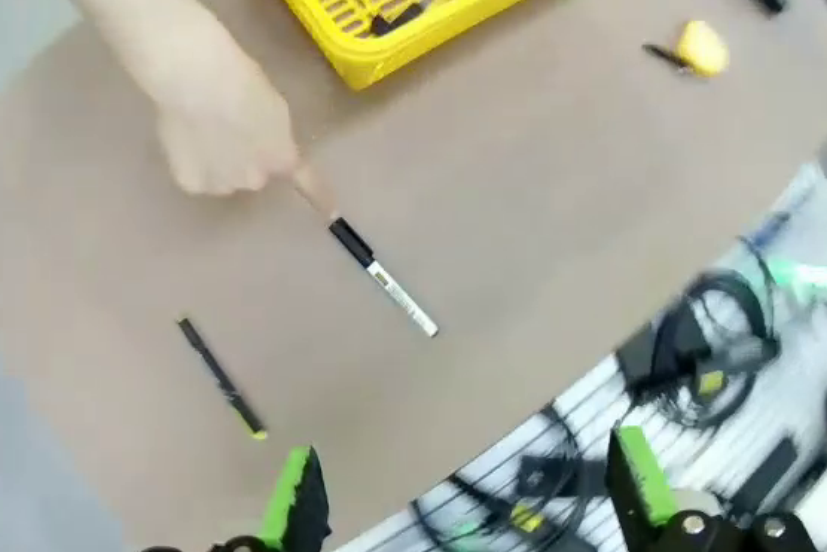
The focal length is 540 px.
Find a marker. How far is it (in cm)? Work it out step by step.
Pixel: (344, 231)
Endpoints: (333, 221), (434, 333)
Span in pixels = sqrt((434 - 333)^2 + (333 - 221)^2) = 151 px
True span: about 13.8 cm
Distance = focal length * true span / span in pixels = 540 * 13.8 / 151 = 49.4 cm
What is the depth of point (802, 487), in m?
0.769
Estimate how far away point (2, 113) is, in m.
0.411
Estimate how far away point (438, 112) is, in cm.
49.3
